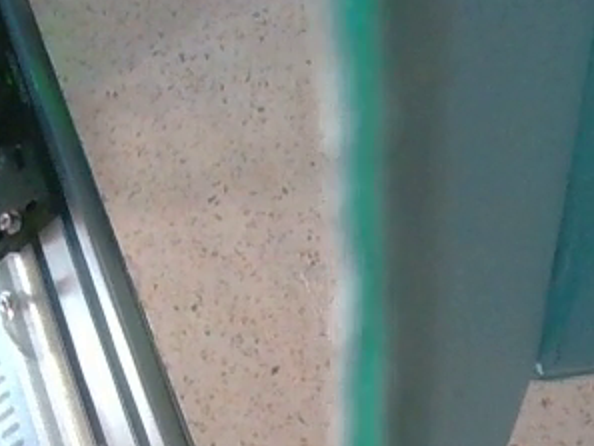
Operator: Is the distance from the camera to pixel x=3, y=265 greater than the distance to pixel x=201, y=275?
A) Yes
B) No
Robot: A)
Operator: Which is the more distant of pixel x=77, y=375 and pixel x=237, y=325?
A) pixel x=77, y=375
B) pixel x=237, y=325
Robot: A)
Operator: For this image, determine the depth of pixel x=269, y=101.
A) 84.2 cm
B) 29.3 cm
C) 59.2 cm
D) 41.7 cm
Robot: D)
